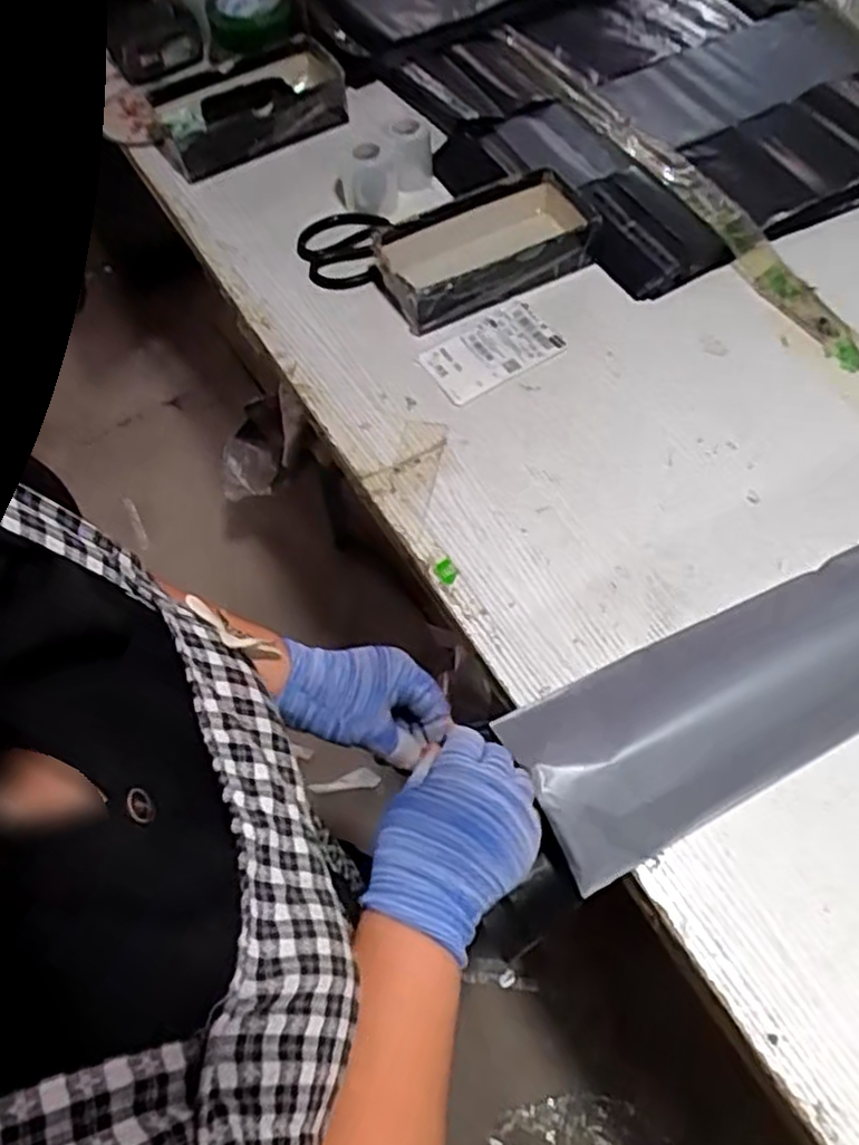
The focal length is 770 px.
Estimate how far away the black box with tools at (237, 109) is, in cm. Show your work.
Edge pixels: (159, 144), (344, 76)
Physical size ≈ 23.8 cm
Size in the image = √((344 − 159)² + (144 − 76)²) = 197 px
Distance = focal length × physical size ÷ size in the image = 770 × 23.8 ÷ 197 = 93.0 cm
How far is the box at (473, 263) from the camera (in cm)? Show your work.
Edge pixels: (380, 288), (585, 203)
Physical size ≈ 23.2 cm
Size in the image = √((585 − 380)² + (288 − 203)²) = 222 px
Distance = focal length × physical size ÷ size in the image = 770 × 23.2 ÷ 222 = 80.5 cm
